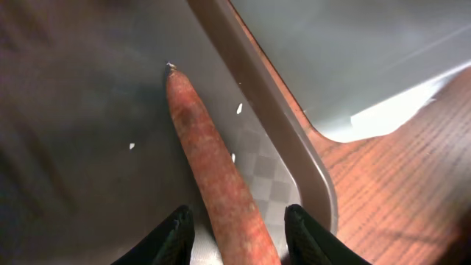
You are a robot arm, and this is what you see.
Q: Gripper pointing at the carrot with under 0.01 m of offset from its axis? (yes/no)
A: no
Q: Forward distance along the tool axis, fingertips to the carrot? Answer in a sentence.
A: Moving straight along its axis, the tool tip reaches the level of the carrot after 0.005 m.
